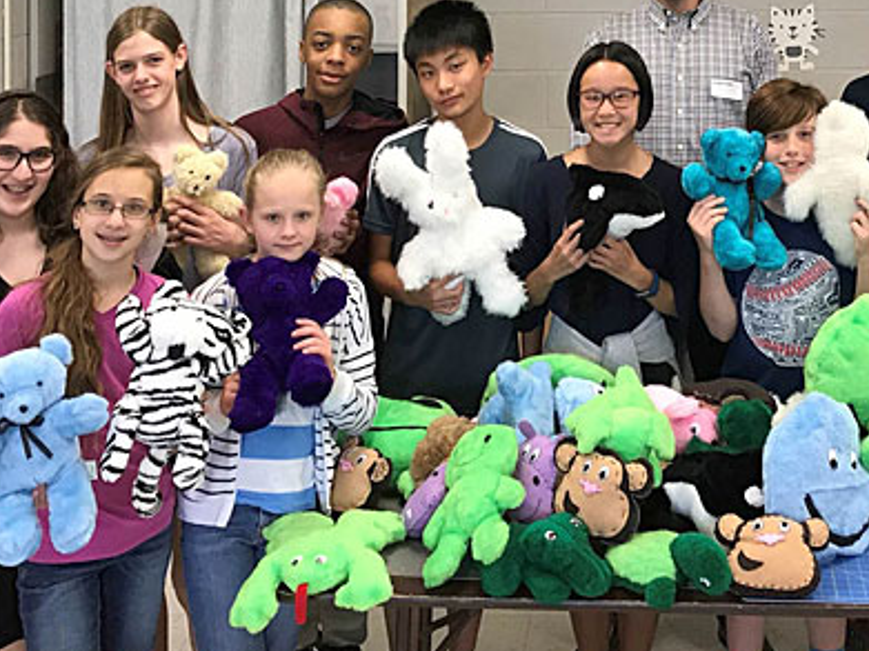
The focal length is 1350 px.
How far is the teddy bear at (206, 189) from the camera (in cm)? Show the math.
Endpoints: (183, 144), (222, 269)
Physical size ≈ 27.3 cm
Size in pixels = √((222 - 183)² + (269 - 144)²) = 131 px
Distance = focal length × physical size / size in pixels = 1350 × 27.3 / 131 = 281.3 cm
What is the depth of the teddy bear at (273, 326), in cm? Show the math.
Endpoints: (261, 257), (261, 429)
Physical size ≈ 30.8 cm
Size in pixels = 429 - 257 = 172 px
Distance = focal length × physical size / size in pixels = 1350 × 30.8 / 172 = 241.7 cm
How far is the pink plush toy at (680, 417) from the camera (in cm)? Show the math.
Endpoints: (646, 386), (716, 441)
Physical size ≈ 17.4 cm
Size in pixels = √((716 - 646)² + (441 - 386)²) = 89 px
Distance = focal length × physical size / size in pixels = 1350 × 17.4 / 89 = 263.9 cm
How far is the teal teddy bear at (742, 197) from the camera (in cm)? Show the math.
Endpoints: (734, 126), (734, 271)
Physical size ≈ 29.9 cm
Size in pixels = 271 - 126 = 145 px
Distance = focal length × physical size / size in pixels = 1350 × 29.9 / 145 = 278.4 cm
